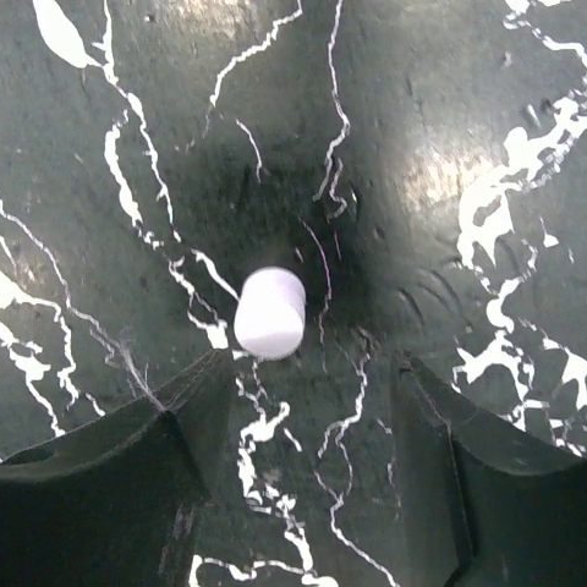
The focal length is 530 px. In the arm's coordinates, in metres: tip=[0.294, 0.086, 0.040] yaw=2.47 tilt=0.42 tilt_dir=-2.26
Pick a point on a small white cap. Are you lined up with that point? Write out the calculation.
Small white cap: pixel (270, 313)
Going straight down, the gripper lands at: (310, 317)
Gap right in the picture ≈ -0.011 m
Gap up in the picture ≈ 0.012 m
Picture right, in the arm's axes = (cos(yaw), sin(yaw)) = (cos(2.47), sin(2.47)) = (-0.783, 0.622)
Picture up, in the arm's axes = (-sin(yaw), cos(yaw)) = (-0.622, -0.783)
Move = gap right × picture right + gap up × picture up = -0.011 × (-0.783, 0.622) + 0.012 × (-0.622, -0.783) = (0.001, -0.016) m
New position = tip + move = (0.294, 0.086) + (0.001, -0.016) = (0.295, 0.070) m
Distance to move = √(0.001² + (-0.016)²) = 0.016 m
Lined up (within 0.02 m)? 0.016 < 0.02, so yes
